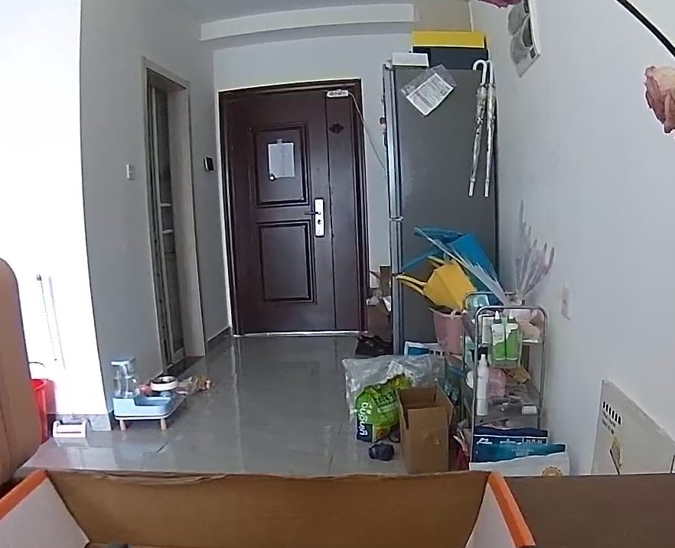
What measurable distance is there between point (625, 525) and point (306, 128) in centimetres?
450.4

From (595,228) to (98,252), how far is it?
2285mm

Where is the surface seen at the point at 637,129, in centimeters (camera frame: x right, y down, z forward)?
(65.1, -35.7, 111.7)

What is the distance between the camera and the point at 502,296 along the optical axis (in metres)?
2.121

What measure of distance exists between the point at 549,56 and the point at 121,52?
2341 mm

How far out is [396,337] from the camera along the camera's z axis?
303.8 centimetres

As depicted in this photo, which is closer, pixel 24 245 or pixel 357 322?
pixel 24 245

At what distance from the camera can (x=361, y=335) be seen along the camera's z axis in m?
4.474

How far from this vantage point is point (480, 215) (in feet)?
9.451

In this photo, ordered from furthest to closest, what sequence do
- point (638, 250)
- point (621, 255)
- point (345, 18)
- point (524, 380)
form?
point (345, 18), point (524, 380), point (621, 255), point (638, 250)

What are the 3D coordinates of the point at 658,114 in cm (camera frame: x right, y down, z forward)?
(25.8, -14.7, 40.6)

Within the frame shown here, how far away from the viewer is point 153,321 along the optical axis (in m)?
3.408

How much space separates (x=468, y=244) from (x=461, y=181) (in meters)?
0.538

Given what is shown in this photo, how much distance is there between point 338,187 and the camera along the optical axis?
15.297 ft

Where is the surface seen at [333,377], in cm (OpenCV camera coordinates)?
(-2.6, 64.5, 353.0)

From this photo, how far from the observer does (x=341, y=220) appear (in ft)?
15.351

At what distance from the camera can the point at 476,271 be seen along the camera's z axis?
2242mm

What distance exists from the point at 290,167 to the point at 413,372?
2.563 metres

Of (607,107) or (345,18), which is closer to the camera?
(607,107)

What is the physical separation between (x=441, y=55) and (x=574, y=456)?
2.225 metres

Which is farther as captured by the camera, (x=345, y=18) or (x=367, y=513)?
(x=345, y=18)

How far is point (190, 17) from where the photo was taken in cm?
410.4

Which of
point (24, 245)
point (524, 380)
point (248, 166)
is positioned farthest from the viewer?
point (248, 166)
